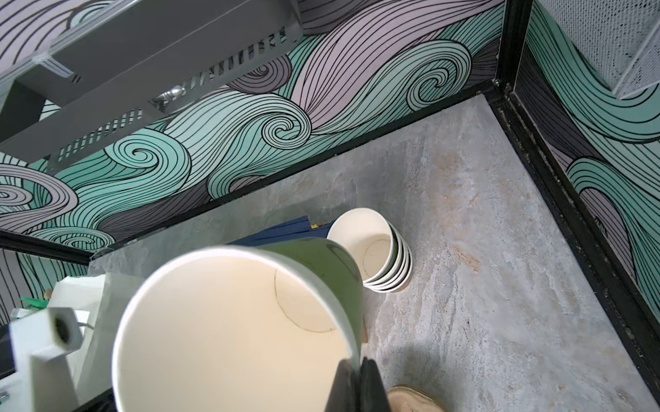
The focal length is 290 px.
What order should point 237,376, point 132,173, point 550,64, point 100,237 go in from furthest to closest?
point 100,237
point 132,173
point 550,64
point 237,376

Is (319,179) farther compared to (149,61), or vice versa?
(319,179)

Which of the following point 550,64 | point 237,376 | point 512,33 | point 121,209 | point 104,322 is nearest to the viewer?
point 237,376

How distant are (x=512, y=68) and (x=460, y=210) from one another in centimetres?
30.2

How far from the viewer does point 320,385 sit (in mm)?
140

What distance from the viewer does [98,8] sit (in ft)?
1.351

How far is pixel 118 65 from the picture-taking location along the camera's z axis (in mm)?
437

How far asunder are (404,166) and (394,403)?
1.300ft

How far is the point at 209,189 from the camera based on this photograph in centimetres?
77.0

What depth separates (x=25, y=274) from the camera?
2.611 feet

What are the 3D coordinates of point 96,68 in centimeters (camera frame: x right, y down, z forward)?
(-32.2, -17.9, 43.7)

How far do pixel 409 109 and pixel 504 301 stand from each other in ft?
1.396

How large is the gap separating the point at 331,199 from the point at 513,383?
1.433 ft

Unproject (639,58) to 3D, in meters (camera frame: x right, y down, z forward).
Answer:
(0.238, -0.106, 0.200)

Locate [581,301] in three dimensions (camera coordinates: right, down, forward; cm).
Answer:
(37.1, 13.2, 38.6)

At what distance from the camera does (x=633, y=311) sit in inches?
15.19

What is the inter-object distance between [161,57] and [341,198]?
1.269 feet

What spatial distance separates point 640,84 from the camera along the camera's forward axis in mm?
213

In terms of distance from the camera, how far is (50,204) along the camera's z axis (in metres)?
0.727

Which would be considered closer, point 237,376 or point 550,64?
point 237,376

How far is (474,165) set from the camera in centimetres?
52.9

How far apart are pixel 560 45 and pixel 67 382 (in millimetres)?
668

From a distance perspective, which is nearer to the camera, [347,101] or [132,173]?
[347,101]
